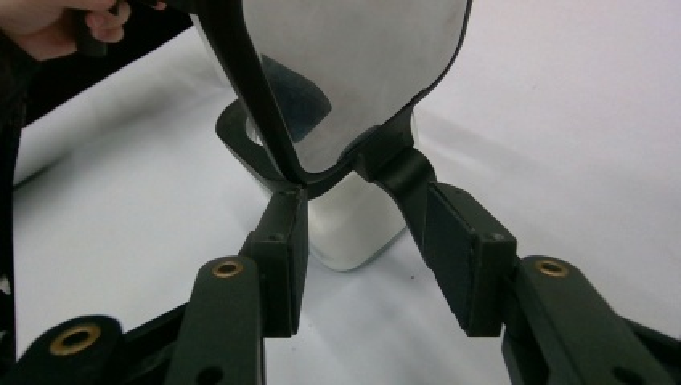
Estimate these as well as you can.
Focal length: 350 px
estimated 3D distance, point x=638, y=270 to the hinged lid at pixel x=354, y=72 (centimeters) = 15
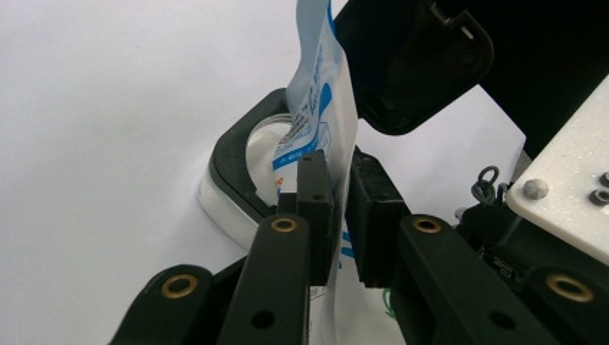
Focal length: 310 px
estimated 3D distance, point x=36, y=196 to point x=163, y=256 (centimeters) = 8
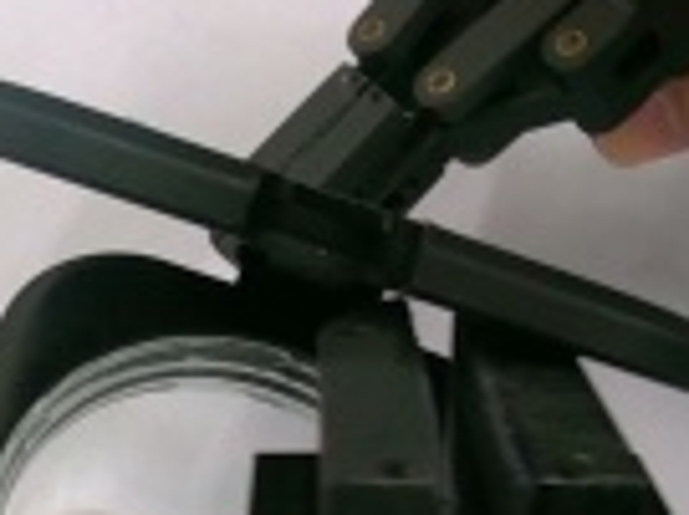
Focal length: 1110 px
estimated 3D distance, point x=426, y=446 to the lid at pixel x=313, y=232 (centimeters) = 4
